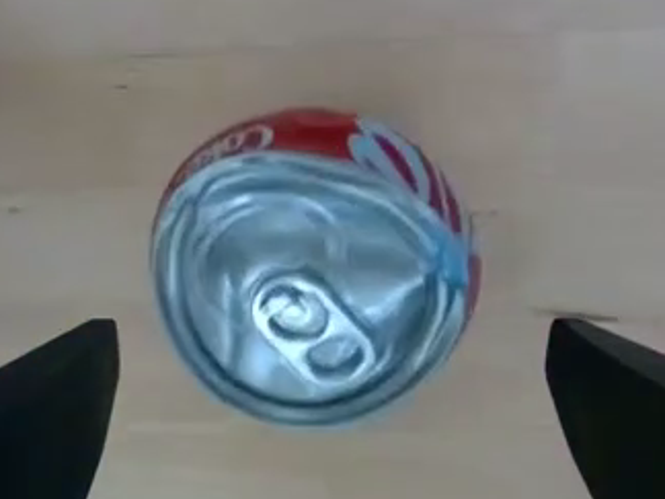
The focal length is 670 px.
[INFO] depth reading for the spot at pixel (46,391): 7.7 cm.
[INFO] the spot at pixel (655,187)–the spot at pixel (440,35) distance: 8.9 cm.
[INFO] Euclidean the spot at pixel (542,66)–the spot at pixel (466,475): 15.2 cm.
[INFO] distance from camera to the spot at pixel (645,15): 22.2 cm.
[INFO] distance from camera to the spot at pixel (542,66): 22.6 cm.
[INFO] viewer distance to the spot at pixel (655,187): 23.4 cm.
[INFO] Euclidean the spot at pixel (645,15)–the spot at pixel (46,393): 21.8 cm.
[INFO] the spot at pixel (440,35) farther than the spot at pixel (46,393) by: 14.8 cm.
